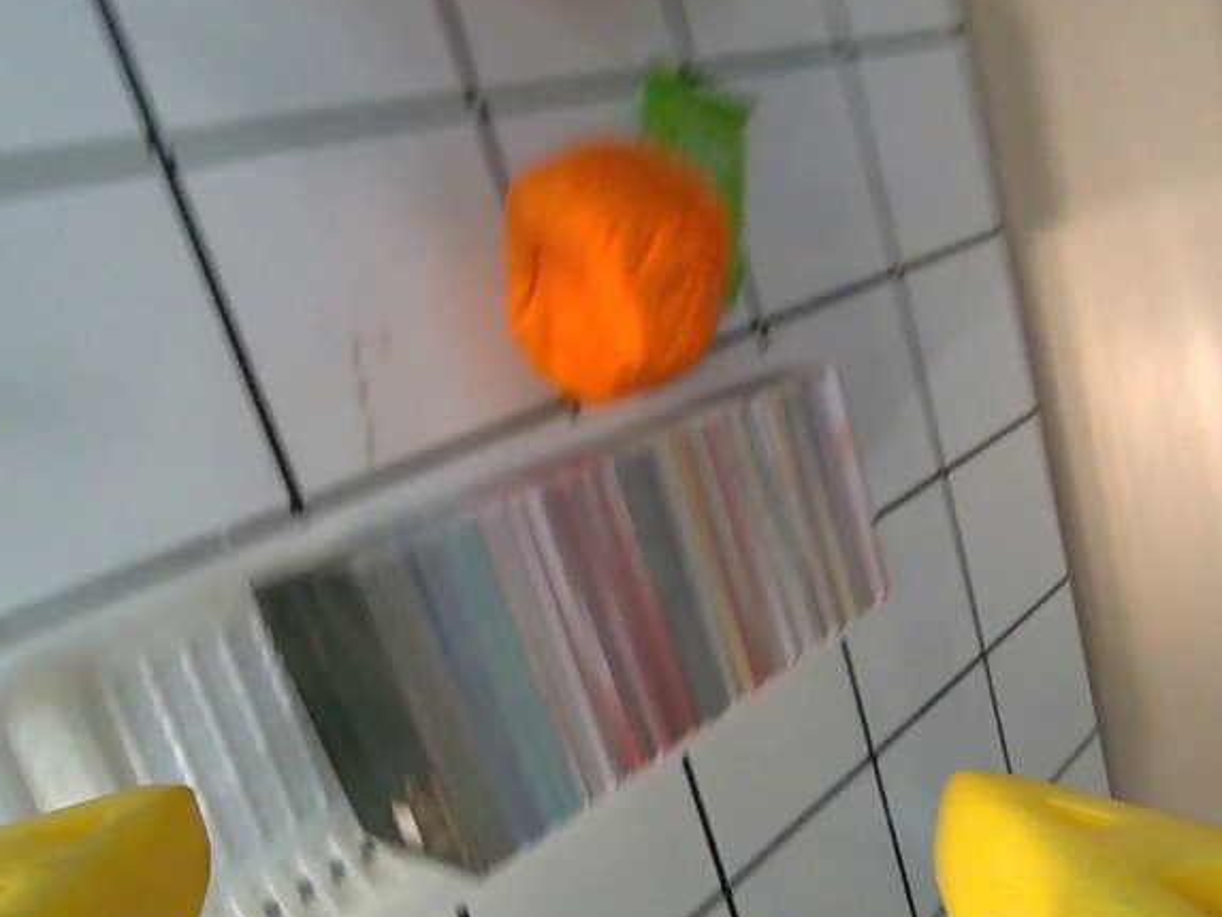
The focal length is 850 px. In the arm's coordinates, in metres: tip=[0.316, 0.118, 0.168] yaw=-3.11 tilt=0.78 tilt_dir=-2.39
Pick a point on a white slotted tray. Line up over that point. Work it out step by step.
White slotted tray: at (143, 704)
Where the gripper would land: (206, 657)
Gap right in the image ≈ -0.015 m
Gap up in the image ≈ -0.011 m
Image right, in the arm's axes = (cos(yaw), sin(yaw)) = (cos(-3.11), sin(-3.11)) = (-1.000, -0.032)
Image up, in the arm's axes = (-sin(yaw), cos(yaw)) = (0.032, -1.000)
Move = gap right × image right + gap up × image up = -0.015 × (-1.000, -0.032) + (-0.011) × (0.032, -1.000) = (0.015, 0.011) m
Goal = tip + move = (0.316, 0.118) + (0.015, 0.011) = (0.331, 0.129) m
Length of the move = √(0.015² + 0.011²) = 0.019 m
Lined up before the move (within 0.02 m)? 0.019 < 0.02, so yes
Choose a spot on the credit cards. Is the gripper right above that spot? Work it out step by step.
Credit cards: at (589, 589)
Where the gripper would land: (206, 657)
Gap right in the image ≈ 0.081 m
Gap up in the image ≈ 0.015 m
Image right, in the arm's axes = (cos(yaw), sin(yaw)) = (cos(-3.11), sin(-3.11)) = (-1.000, -0.032)
Image up, in the arm's axes = (-sin(yaw), cos(yaw)) = (0.032, -1.000)
Move = gap right × image right + gap up × image up = 0.081 × (-1.000, -0.032) + 0.015 × (0.032, -1.000) = (-0.081, -0.018) m
Goal = tip + move = (0.316, 0.118) + (-0.081, -0.018) = (0.235, 0.100) m
Length of the move = √((-0.081)² + (-0.018)²) = 0.083 m
Lined up (within 0.02 m)? 0.083 ≥ 0.02, so no
